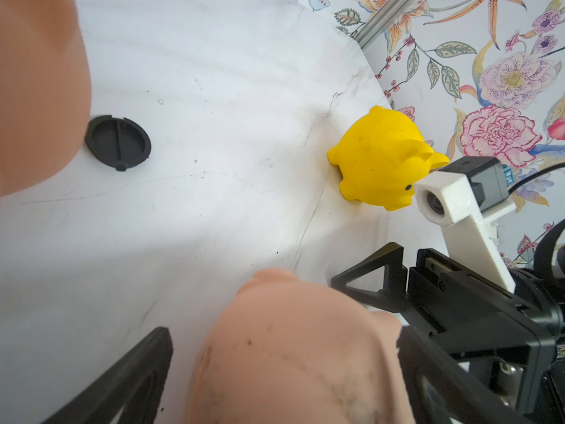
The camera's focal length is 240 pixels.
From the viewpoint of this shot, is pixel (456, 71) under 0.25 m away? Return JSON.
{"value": false}
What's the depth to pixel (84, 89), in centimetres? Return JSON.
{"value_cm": 9.2}
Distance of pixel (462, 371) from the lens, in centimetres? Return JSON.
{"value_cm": 7.0}
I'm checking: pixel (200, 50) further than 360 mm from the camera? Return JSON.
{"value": false}
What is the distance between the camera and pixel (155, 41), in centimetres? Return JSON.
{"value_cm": 20.7}
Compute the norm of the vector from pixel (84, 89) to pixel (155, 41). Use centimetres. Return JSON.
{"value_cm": 15.4}
